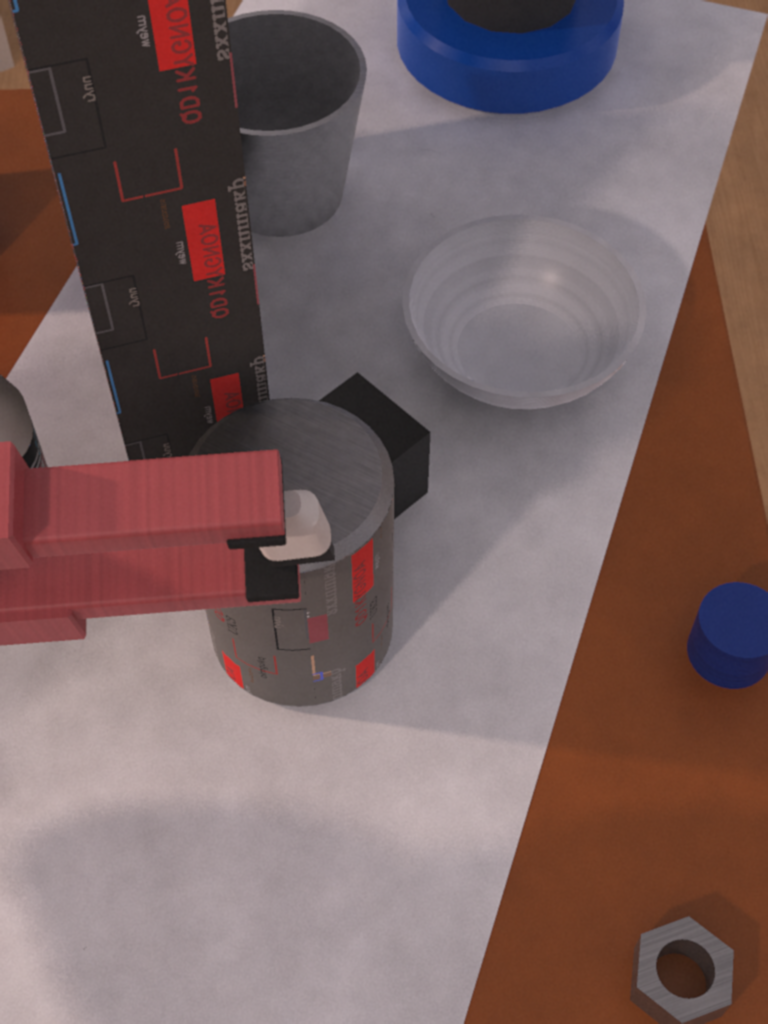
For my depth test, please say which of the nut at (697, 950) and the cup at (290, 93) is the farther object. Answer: the cup
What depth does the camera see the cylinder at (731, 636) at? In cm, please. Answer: about 55.1cm
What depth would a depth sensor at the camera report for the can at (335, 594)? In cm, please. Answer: about 49.4cm
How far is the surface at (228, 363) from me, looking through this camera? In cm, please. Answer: about 50.9cm
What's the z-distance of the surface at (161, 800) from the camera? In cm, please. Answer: about 54.1cm
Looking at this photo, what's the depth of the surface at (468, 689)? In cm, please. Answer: about 56.7cm
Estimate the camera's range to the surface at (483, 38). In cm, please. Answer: about 73.5cm
